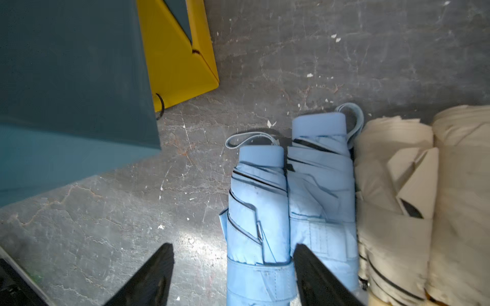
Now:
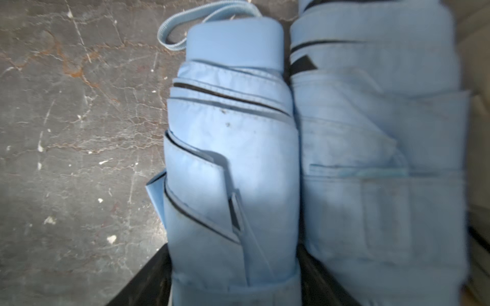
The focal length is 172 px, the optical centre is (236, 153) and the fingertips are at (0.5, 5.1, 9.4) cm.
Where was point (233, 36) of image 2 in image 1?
[261, 153]
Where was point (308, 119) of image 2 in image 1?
[291, 192]
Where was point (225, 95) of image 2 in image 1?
[256, 179]
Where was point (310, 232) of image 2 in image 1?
[291, 244]
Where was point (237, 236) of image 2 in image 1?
[259, 241]
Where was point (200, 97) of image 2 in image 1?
[246, 179]
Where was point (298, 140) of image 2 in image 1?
[287, 201]
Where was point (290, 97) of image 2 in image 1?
[285, 180]
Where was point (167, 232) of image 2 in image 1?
[224, 239]
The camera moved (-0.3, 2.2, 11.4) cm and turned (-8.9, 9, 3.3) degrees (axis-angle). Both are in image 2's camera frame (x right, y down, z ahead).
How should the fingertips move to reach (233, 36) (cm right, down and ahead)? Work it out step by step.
In image 1: (261, 153)
Lens distortion: small, but non-square pixels can throw off triangulation
Estimated depth ≈ 8.2 cm
Right of the camera ≈ -0.1 cm
Down from the camera ≈ -5.2 cm
From the fingertips = (right, down, depth) - fingertips = (-0.1, -5.2, 8.2) - (0.5, 5.1, 9.4) = (-0.6, -10.3, -1.2) cm
Between the fingers? no
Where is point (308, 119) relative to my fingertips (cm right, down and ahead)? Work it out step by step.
In image 1: (291, 192)
Lens distortion: small
Corrected for the turn = (291, 192) rotated by (8.9, -9, -3.3) degrees = (263, 161)
Parallax in x = 263 - 308 = -45 px
Pixels from centre = 263 - 236 = 27 px
Depth = (focal length × move right - pixels from centre × move ahead) / parallax = (172 × (-0.3) - 27 × 11.4) / (-45) = (-51.6 - 307.8) / (-45) = -359.4 / (-45) = 8.0 cm
Right of the camera = (x - centre x) × depth / focal length = (308 - 236) × 8.0 / 172 = 3.3 cm
Down from the camera = (y - centre y) × depth / focal length = (119 - 153) × 8.0 / 172 = -1.6 cm
From the fingertips = (right, down, depth) - fingertips = (3.3, -1.6, 8.0) - (0.5, 5.1, 9.4) = (2.8, -6.7, -1.4) cm
Between the fingers? no
